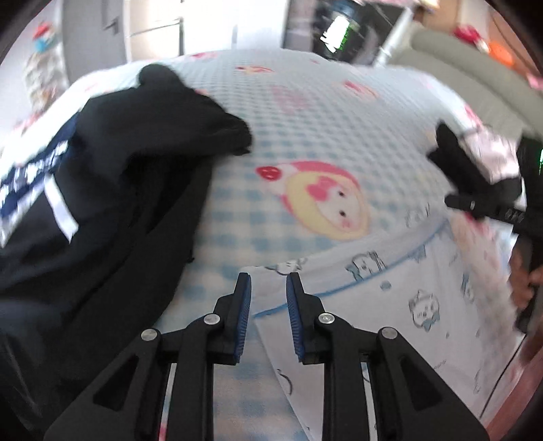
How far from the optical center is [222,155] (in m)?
0.245

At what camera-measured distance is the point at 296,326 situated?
0.272ft

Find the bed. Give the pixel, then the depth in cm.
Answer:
[322,129], 32.3 cm

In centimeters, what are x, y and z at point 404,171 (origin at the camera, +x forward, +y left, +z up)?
(28.1, -22.6, 8.7)

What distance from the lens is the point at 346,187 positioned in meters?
0.237

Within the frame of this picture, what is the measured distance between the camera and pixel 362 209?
0.719 feet

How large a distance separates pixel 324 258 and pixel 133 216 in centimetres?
16.9

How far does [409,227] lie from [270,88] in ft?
1.414

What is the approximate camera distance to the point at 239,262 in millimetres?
166

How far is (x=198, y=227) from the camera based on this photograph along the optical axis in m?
0.183

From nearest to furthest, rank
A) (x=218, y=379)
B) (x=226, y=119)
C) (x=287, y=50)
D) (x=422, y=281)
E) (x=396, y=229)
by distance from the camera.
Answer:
(x=218, y=379) < (x=422, y=281) < (x=396, y=229) < (x=226, y=119) < (x=287, y=50)

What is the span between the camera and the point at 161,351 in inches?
2.45

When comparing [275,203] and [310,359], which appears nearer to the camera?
[310,359]

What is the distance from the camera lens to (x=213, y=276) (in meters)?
0.155

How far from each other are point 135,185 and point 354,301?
215 millimetres

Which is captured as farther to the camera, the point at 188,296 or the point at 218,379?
the point at 188,296

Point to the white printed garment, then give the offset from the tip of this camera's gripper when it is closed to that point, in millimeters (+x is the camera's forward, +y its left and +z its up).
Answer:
(390,292), offset (23, -110, -24)

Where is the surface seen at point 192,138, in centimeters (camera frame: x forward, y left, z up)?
(17.9, 7.0, 8.3)

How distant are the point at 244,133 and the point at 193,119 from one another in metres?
0.084
